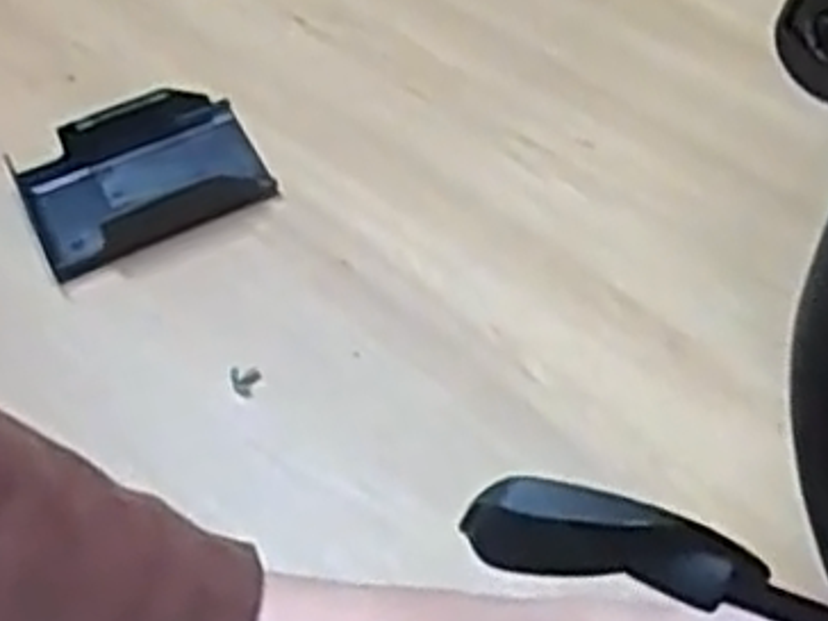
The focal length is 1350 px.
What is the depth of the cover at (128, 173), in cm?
75.4
